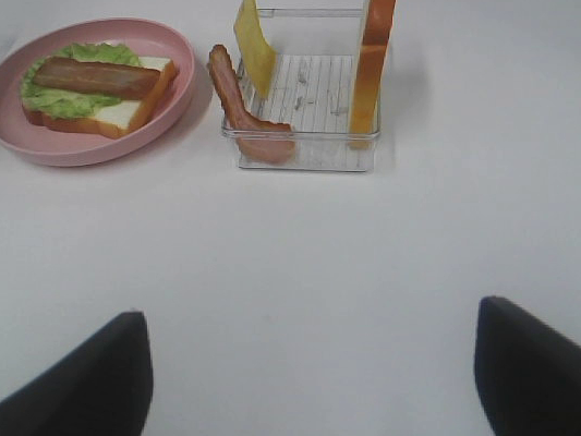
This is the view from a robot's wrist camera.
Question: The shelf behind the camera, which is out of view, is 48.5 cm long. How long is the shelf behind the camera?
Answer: The shelf behind the camera is 48.5 cm long.

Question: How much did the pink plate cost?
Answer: The photo can't show what the plate cost, so I can't tell.

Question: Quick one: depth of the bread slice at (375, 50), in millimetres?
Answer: 414 mm

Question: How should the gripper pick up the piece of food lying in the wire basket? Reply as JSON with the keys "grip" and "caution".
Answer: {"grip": "close gently across its narrow width", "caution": "avoid hitting the wire rim of the basket"}

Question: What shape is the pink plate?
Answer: Round, with a raised rim.

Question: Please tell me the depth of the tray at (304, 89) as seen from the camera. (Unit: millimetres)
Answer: 550 mm

